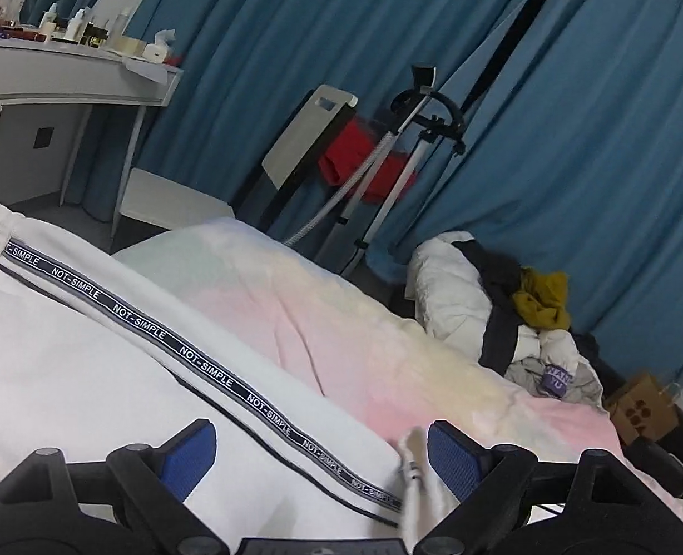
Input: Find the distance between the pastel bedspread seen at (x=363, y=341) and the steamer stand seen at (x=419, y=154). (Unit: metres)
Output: 0.96 meters
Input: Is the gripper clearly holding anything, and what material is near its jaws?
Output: Not clearly; white fabric is near its jaws.
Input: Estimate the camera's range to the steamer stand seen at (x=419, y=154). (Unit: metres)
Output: 1.33 meters
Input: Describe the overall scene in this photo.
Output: The tilted view shows a bedroom-like space with a multicoloured pastel cover and white fabric with a printed dark stripe in front. Behind them are long blue curtains, a stand with poles and a hose, and a pile of clothes. A white table with small bottles and other items is at the upper left.
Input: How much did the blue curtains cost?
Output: The photo can't show what the curtains cost.
